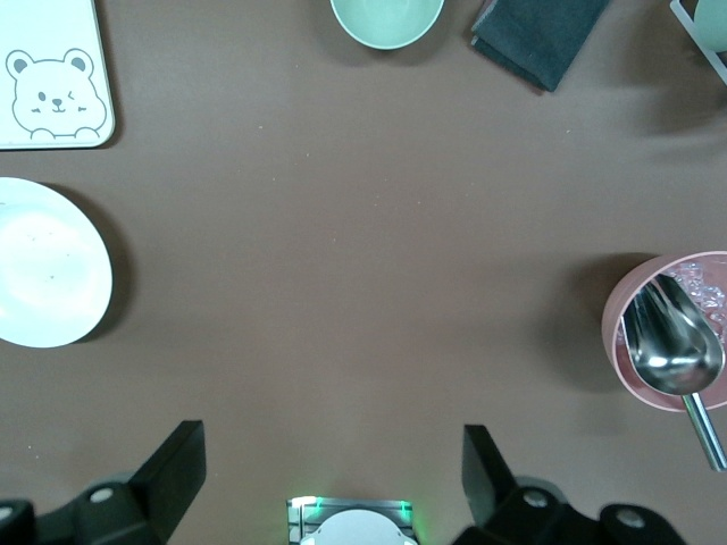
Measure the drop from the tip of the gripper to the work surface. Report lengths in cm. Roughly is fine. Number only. 42
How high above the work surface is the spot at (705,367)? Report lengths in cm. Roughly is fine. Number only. 10
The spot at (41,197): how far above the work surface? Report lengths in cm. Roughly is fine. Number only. 3
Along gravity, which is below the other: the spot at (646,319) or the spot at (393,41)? spot at (393,41)
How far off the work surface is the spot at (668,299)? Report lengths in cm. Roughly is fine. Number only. 5
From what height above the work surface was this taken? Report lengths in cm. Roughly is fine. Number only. 56
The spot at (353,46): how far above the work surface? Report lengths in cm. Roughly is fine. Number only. 0
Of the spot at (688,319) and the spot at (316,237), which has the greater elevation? spot at (688,319)
